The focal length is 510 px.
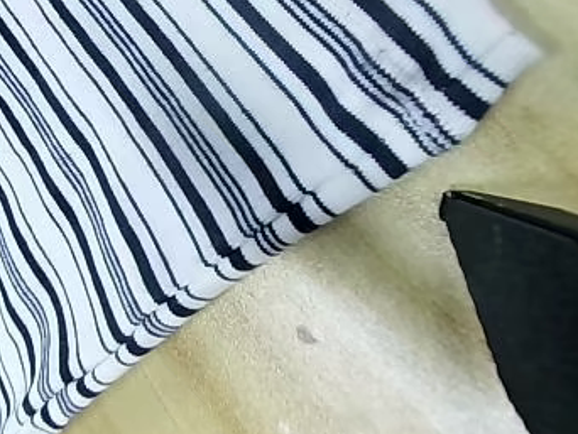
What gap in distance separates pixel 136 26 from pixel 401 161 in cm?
7.4

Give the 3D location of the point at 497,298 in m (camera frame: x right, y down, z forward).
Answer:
(0.031, 0.012, 0.084)

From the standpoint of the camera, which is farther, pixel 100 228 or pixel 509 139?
pixel 100 228

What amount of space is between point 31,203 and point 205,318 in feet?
0.219

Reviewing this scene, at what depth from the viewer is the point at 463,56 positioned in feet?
0.320

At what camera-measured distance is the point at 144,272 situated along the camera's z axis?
0.425 feet

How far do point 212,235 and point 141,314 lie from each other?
0.101 feet

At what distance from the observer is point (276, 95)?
11.1cm

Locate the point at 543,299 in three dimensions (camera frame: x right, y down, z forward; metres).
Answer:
(0.033, 0.011, 0.076)

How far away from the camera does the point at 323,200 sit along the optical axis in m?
0.110

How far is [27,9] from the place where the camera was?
13.9 cm

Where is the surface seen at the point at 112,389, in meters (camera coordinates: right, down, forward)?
(-0.049, 0.048, 0.141)

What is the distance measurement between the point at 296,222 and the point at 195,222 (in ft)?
0.084

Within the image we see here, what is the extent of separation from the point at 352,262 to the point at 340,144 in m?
0.025

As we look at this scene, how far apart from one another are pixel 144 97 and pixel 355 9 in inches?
2.19

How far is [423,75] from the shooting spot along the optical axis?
3.94 inches

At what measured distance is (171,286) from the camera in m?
0.127

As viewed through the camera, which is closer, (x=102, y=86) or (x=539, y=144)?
(x=539, y=144)

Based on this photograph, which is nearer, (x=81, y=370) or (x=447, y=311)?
(x=447, y=311)

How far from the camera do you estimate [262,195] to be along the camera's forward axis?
0.115 metres

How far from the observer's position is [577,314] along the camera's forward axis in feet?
0.230
